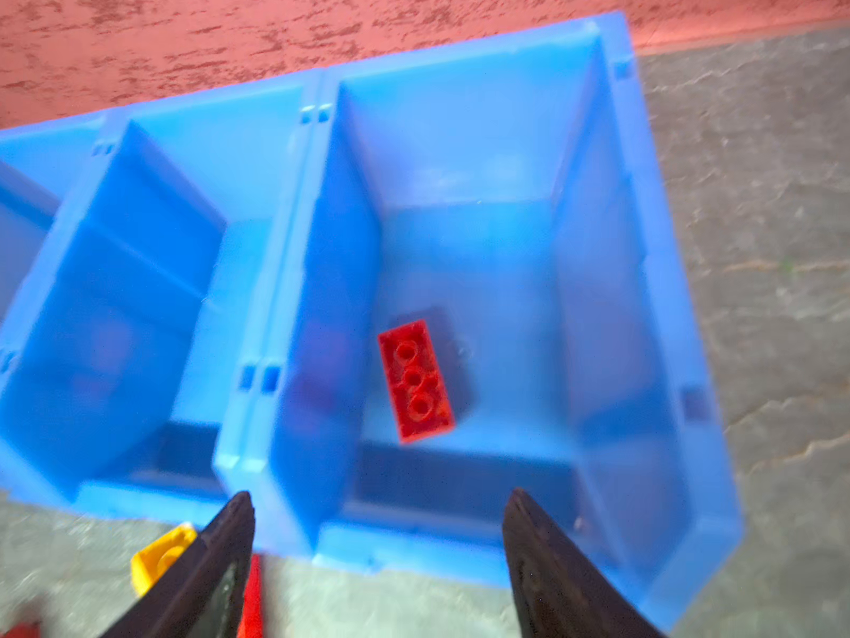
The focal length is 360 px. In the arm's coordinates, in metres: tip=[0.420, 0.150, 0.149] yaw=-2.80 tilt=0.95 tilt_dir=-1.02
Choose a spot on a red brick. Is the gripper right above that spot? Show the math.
Red brick: pixel (416, 380)
Going straight down, the gripper lands at: (432, 505)
Gap right in the image: about -0.002 m
Gap up in the image: about 0.063 m
Image right, in the arm's axes = (cos(yaw), sin(yaw)) = (cos(-2.80), sin(-2.80)) = (-0.942, -0.335)
Image up, in the arm's axes = (-sin(yaw), cos(yaw)) = (0.335, -0.942)
Move = gap right * image right + gap up * image up = -0.002 * (-0.942, -0.335) + 0.063 * (0.335, -0.942) = (0.023, -0.059) m
Target = tip + move = (0.420, 0.150) + (0.023, -0.059) = (0.443, 0.091) m
Distance to move = sqrt(0.023^2 + (-0.059)^2) = 0.063 m
Lined up (within 0.02 m)? 0.063 >= 0.02, so no
